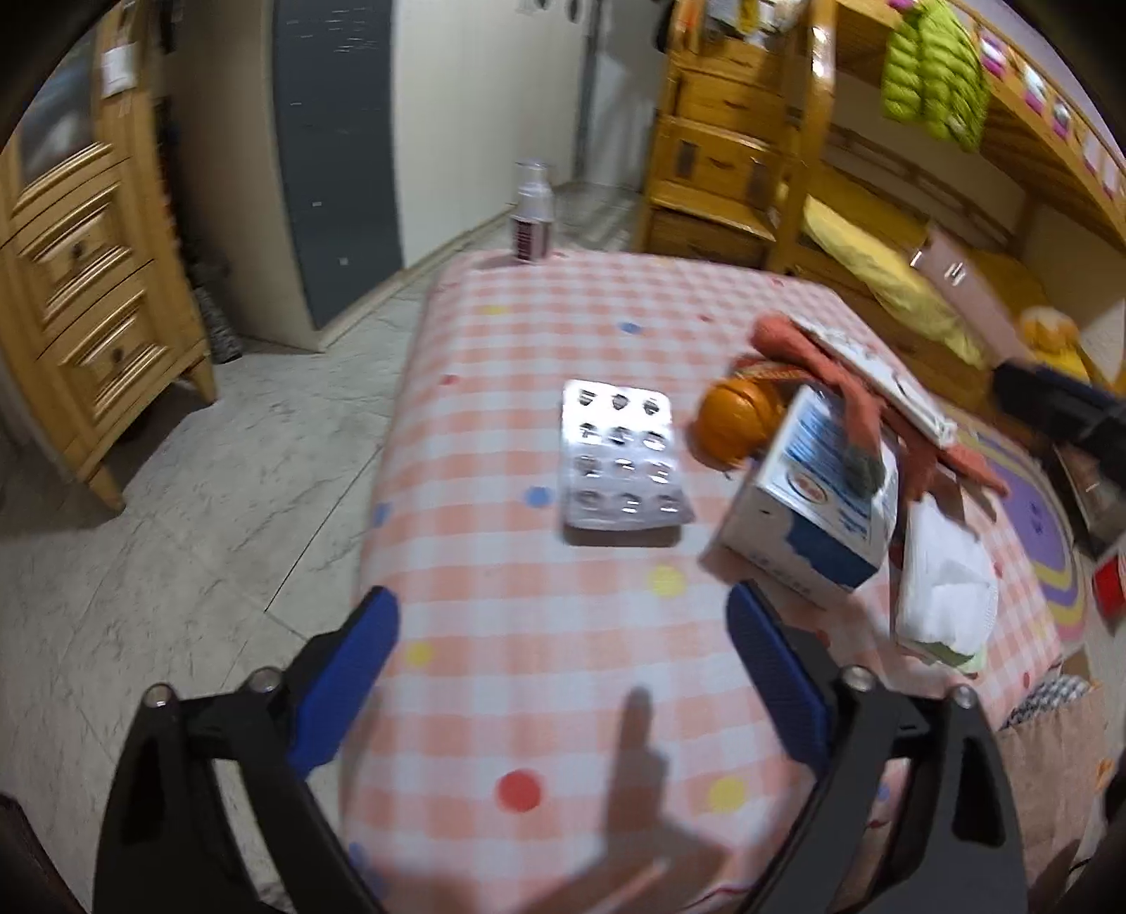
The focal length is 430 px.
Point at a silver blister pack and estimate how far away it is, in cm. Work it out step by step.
Pixel: (620, 458)
Edge pixels: (561, 454), (678, 458)
Size in pixels = sqrt((678 - 561)**2 + (458 - 454)**2) = 117 px
Actual size ~ 5.9 cm
Depth = focal length * actual size / size in pixels = 430 * 5.9 / 117 = 21.7 cm
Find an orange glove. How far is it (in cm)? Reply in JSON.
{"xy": [866, 394], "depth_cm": 18.5}
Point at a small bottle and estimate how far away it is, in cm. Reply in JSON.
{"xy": [532, 222], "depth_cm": 32.8}
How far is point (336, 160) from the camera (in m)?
0.684
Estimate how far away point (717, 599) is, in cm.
16.5
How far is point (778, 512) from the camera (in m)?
0.152
